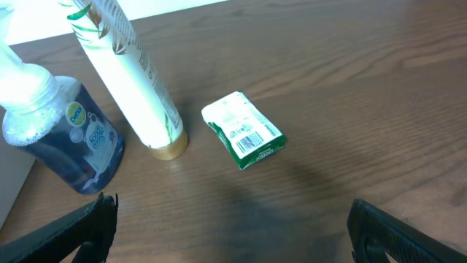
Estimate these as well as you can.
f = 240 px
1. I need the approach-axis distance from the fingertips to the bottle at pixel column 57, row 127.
0.108 meters.
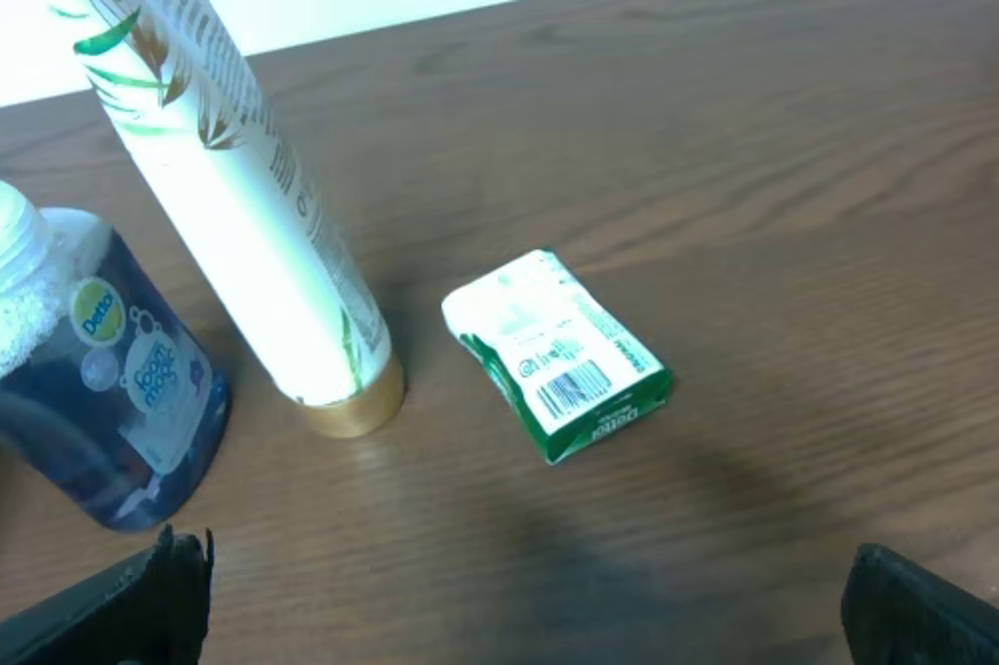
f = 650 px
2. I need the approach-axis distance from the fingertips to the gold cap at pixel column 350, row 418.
0.153 meters.
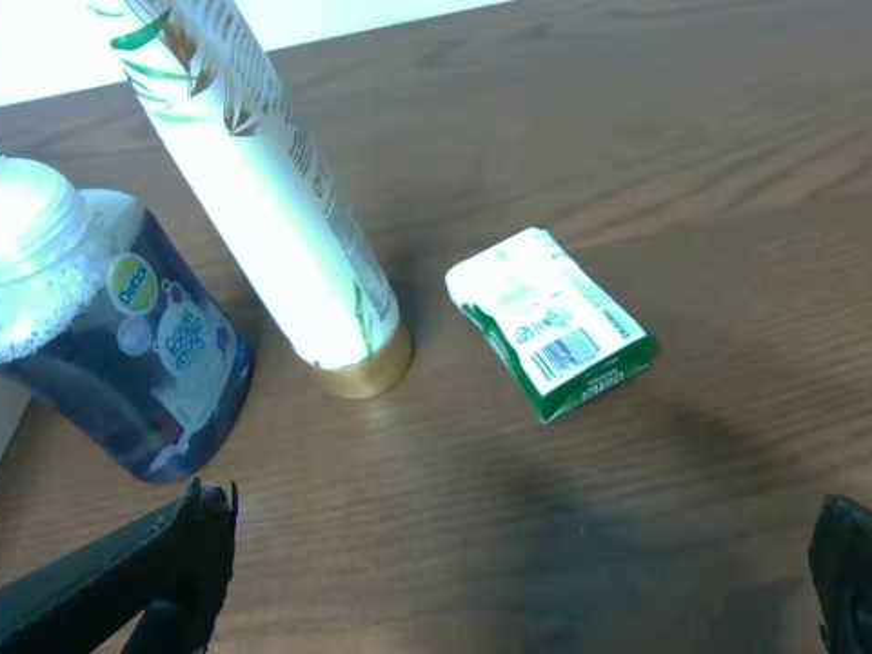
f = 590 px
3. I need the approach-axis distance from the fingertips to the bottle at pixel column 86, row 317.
0.108 meters.
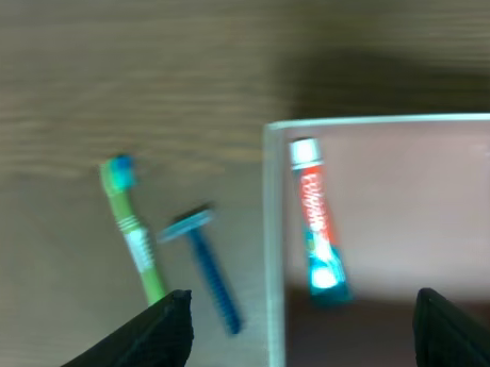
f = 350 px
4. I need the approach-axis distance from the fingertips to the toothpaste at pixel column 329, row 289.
0.167 meters.
